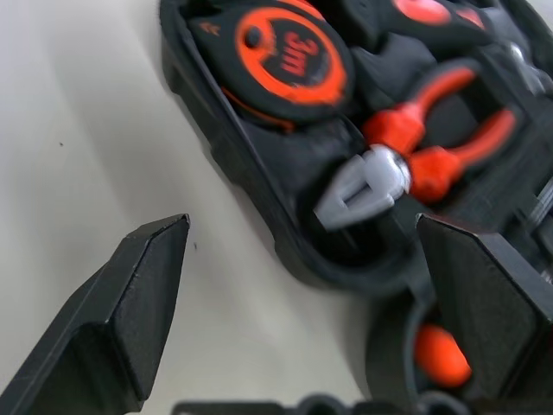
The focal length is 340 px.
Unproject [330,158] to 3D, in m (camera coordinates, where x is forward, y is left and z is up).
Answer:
(0.135, -0.022, 0.021)

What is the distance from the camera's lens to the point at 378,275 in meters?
0.13

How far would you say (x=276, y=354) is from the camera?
0.13 metres

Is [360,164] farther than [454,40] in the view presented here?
No

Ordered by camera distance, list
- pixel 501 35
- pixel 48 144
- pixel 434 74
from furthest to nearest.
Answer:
pixel 501 35 > pixel 434 74 > pixel 48 144

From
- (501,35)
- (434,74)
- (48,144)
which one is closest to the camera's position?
(48,144)

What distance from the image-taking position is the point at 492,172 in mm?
160

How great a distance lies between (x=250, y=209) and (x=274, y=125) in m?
0.04

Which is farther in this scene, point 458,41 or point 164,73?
point 458,41

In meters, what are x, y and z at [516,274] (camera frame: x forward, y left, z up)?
(0.065, -0.047, -0.012)

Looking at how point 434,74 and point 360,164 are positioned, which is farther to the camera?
point 434,74

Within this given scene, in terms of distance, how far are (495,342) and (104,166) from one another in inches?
5.04

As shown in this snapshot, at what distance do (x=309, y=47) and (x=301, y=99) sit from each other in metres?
0.03

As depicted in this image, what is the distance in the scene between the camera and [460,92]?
0.584ft

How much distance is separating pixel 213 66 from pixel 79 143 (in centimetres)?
5.6

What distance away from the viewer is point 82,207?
0.12 metres

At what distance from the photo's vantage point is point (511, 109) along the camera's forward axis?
17.5 cm

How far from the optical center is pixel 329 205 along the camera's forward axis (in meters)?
0.13

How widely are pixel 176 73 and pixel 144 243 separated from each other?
7.8cm

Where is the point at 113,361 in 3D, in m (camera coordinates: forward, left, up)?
(0.062, 0.029, -0.028)

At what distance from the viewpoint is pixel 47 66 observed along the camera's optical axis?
12.8 centimetres

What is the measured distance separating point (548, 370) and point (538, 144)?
6.26 inches

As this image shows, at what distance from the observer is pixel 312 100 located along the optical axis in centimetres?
13.7
